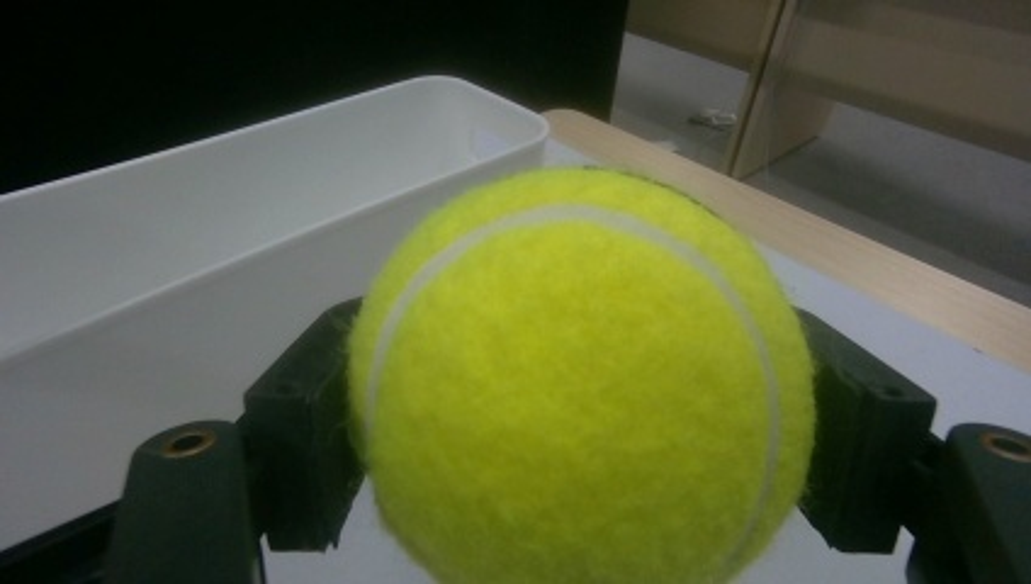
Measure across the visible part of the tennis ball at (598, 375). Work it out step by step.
Real size ~ 6.1 cm
Edge pixels: (351, 375), (810, 375)
Size in pixels = 810 - 351 = 459 px
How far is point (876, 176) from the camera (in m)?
1.743
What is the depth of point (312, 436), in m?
0.065
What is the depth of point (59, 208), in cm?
20.4
